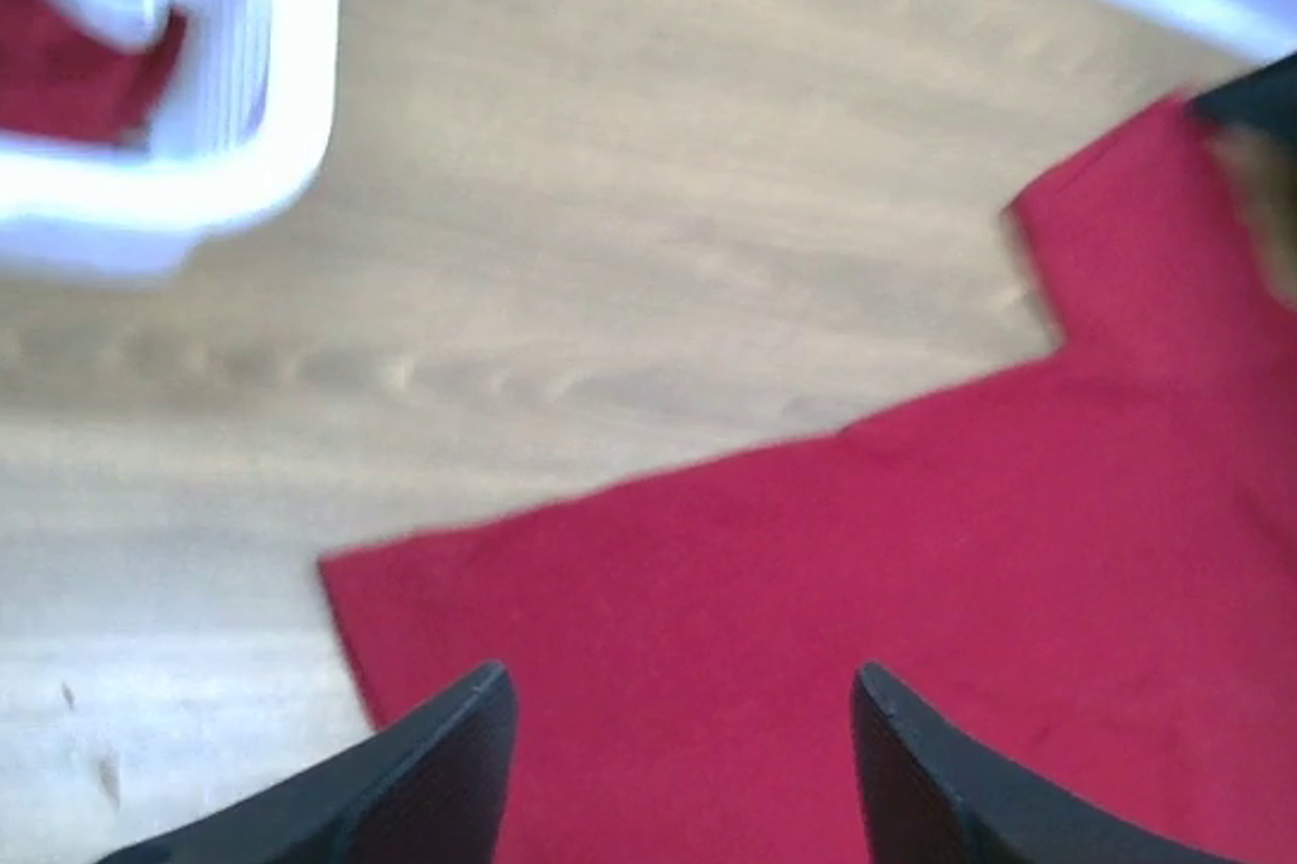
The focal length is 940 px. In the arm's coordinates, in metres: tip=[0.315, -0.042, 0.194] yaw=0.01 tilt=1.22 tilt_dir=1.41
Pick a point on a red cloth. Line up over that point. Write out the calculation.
Red cloth: at (1154, 554)
Where the gripper would land: (461, 773)
Offset right in the picture ≈ 0.331 m
Offset up in the picture ≈ 0.120 m
Picture right, in the arm's axes = (cos(yaw), sin(yaw)) = (cos(0.01), sin(0.01)) = (1.000, 0.010)
Picture up, in the arm's axes = (-sin(yaw), cos(yaw)) = (-0.010, 1.000)
Move = offset right · picture right + offset up · picture up = 0.331 · (1.000, 0.010) + 0.120 · (-0.010, 1.000) = (0.330, 0.123) m
Goal = tip + move = (0.315, -0.042) + (0.330, 0.123) = (0.645, 0.081) m
Distance to move = √(0.330² + 0.123²) = 0.352 m
Already lined up (within 0.02 m)? 0.352 ≥ 0.02, so no
